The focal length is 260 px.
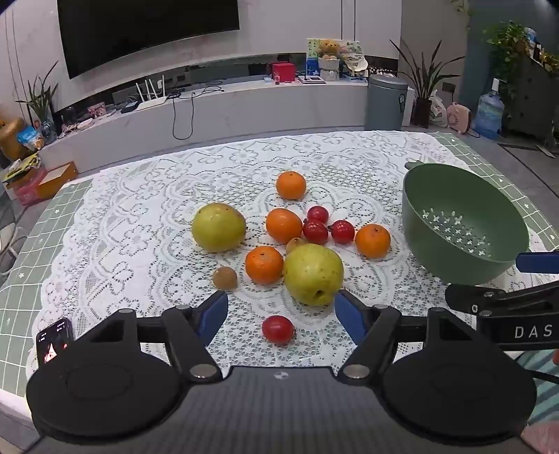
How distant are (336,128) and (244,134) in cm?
60.7

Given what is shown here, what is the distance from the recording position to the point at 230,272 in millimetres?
285

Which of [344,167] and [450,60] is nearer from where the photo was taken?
[344,167]

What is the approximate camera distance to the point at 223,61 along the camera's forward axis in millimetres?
1453

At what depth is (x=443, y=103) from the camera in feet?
5.824

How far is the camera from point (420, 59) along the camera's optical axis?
1482 millimetres

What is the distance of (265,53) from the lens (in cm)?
141.9

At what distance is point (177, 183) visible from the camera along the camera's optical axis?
459mm

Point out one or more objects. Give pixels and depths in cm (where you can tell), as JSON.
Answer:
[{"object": "white TV bench", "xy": [217, 115], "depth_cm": 142.9}, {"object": "phone", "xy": [54, 341]}, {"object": "brown kiwi", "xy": [224, 278], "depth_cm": 28.1}, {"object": "grey bin", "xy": [386, 101], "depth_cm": 131.2}, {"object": "lace tablecloth", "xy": [140, 217]}]

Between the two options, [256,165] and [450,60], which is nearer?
[256,165]

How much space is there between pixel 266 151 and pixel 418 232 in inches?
14.68

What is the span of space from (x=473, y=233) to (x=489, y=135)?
2240mm

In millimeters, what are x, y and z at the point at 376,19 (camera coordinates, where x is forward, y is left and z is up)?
(1291, -678, 1525)

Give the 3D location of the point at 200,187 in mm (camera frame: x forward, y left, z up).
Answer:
(445, 144, 82)

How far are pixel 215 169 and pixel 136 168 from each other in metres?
0.209

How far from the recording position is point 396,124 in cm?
141.0

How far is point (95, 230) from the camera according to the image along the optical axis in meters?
0.374

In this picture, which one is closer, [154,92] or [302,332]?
[302,332]
